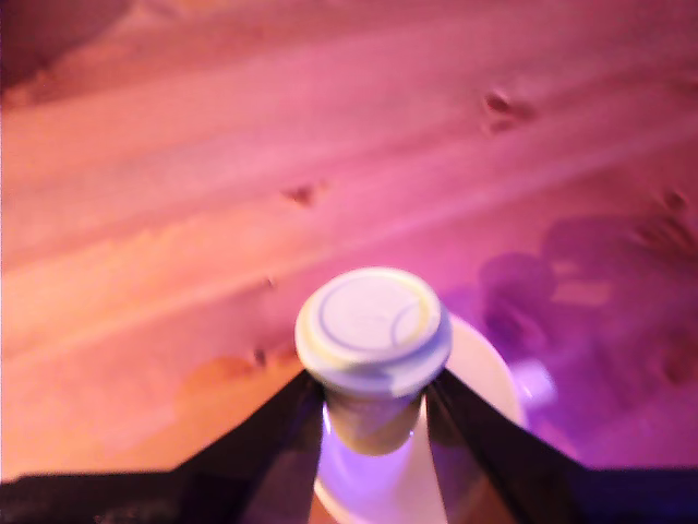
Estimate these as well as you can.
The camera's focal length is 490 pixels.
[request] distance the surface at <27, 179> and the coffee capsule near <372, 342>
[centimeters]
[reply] 25.0 cm
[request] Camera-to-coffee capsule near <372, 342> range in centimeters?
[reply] 9.8 cm
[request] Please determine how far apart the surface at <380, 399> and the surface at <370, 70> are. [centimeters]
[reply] 26.9 cm
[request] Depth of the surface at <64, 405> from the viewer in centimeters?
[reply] 23.0 cm
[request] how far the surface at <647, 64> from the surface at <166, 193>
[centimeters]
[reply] 33.9 cm
